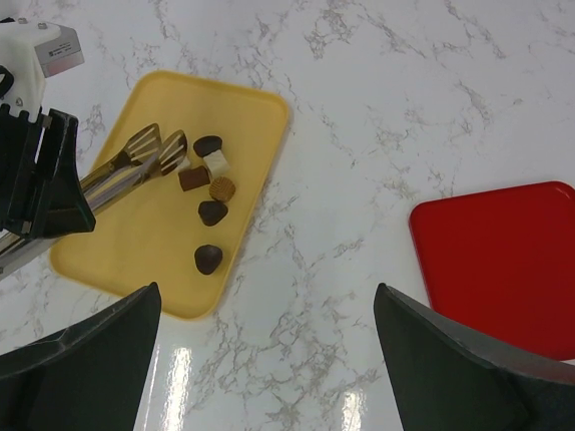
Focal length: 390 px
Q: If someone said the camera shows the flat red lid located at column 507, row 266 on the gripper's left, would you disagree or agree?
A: disagree
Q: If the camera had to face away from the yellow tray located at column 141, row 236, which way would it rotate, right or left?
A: right
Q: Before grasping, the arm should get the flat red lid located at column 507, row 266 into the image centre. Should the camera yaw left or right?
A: right
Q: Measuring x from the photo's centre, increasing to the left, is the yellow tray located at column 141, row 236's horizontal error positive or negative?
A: positive
